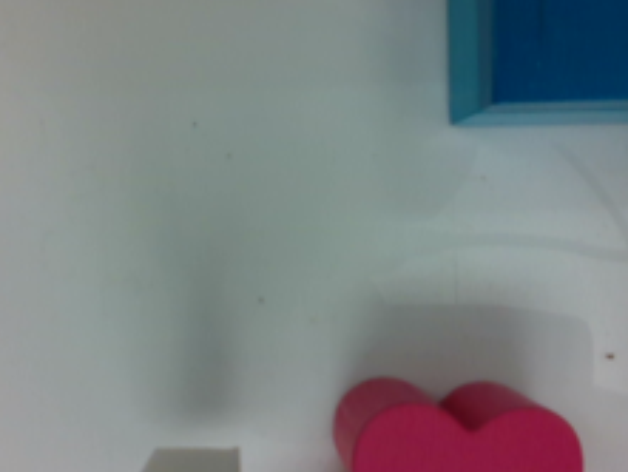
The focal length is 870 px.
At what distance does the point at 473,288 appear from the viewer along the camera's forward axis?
6.84 inches

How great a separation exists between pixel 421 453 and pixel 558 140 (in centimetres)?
6.9

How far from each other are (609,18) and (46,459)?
128 mm

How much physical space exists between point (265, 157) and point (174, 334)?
0.127 feet

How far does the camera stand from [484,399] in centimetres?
16.2

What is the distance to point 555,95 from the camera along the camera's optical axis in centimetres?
14.6

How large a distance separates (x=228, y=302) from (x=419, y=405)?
43 millimetres

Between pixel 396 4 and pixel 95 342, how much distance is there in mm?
88

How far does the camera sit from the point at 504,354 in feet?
0.572

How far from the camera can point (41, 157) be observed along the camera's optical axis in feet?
0.544

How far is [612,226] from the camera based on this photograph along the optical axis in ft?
0.580

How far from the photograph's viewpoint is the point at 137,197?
167 millimetres

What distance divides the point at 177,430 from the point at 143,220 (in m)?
0.041

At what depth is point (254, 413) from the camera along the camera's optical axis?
0.555 feet

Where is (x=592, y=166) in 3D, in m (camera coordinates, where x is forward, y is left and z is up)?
(0.177, -0.055, 0.014)

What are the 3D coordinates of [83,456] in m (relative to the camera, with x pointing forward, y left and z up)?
(0.166, 0.044, -0.042)

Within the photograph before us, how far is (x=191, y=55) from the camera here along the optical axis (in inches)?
6.65

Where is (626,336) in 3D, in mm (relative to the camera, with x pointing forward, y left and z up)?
(177, -62, -20)
